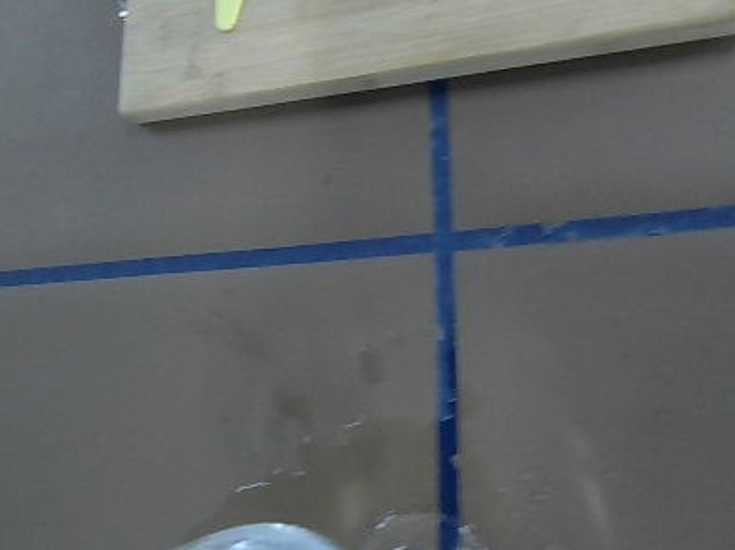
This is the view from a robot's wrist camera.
Compute the depth of the point at column 300, row 6 in camera coordinates.
Answer:
45.9 centimetres
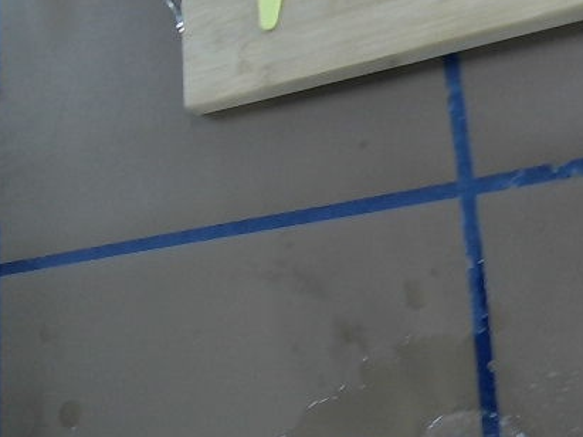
Compute the depth of the point at column 342, row 292 in camera coordinates.
Answer:
41.2 centimetres
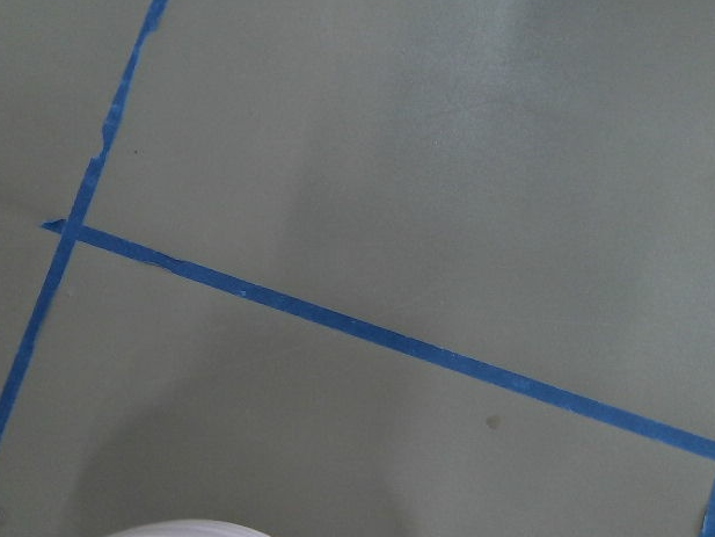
Compute the depth of the point at column 131, row 394 in camera coordinates.
Answer:
31.5 centimetres
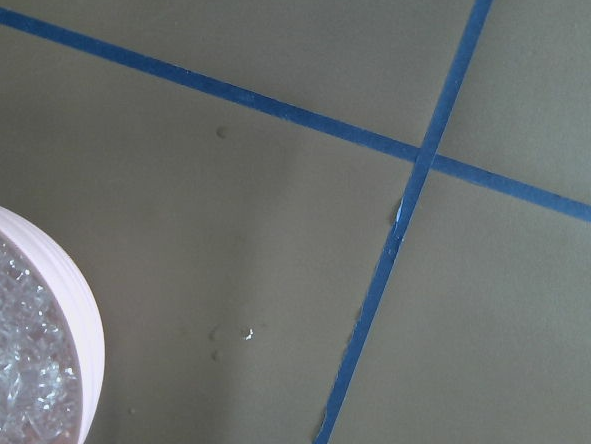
Compute the depth of the point at column 115, row 298 in camera coordinates.
Answer:
31.0 centimetres
